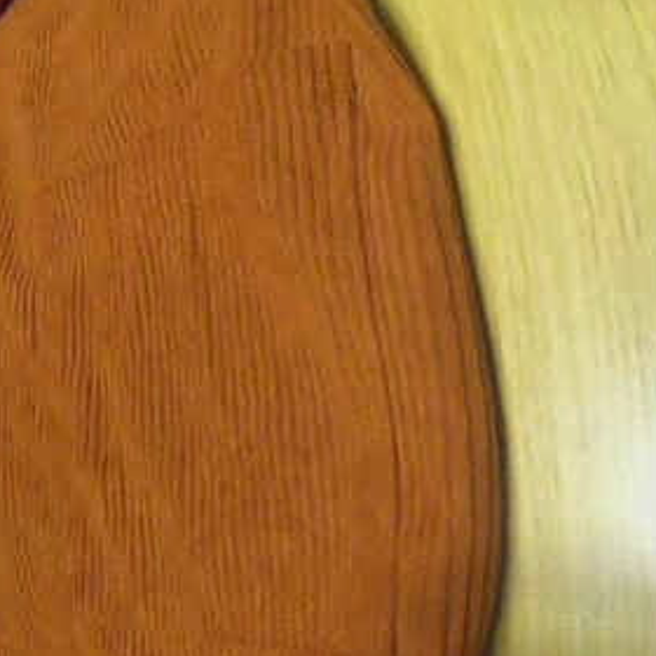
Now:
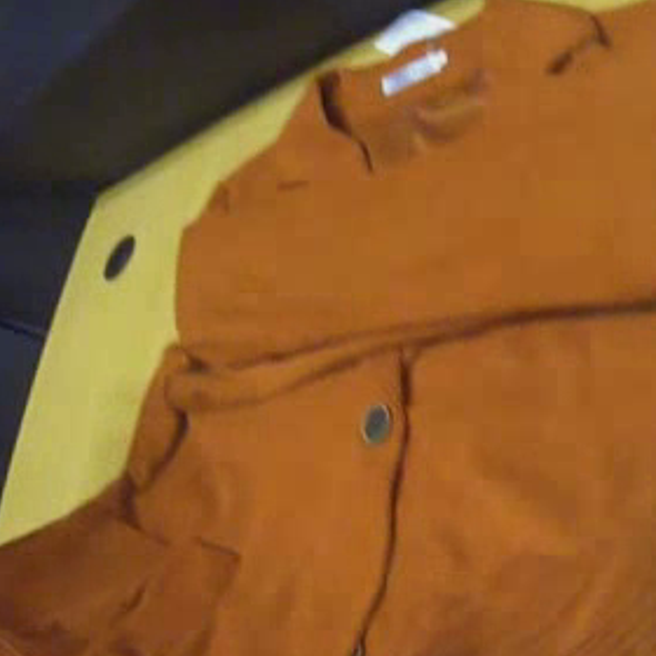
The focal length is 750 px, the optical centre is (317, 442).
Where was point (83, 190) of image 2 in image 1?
out of view
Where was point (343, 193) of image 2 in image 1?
out of view
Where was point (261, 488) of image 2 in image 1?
out of view
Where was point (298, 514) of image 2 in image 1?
out of view
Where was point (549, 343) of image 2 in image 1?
out of view
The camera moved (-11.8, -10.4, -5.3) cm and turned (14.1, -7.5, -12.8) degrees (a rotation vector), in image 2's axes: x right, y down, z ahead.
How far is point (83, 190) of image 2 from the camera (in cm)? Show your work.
In image 1: out of view, so can't triangulate
Estimated depth ≈ 82.6 cm
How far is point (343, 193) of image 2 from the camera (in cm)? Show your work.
In image 1: out of view, so can't triangulate
Estimated depth ≈ 47.3 cm
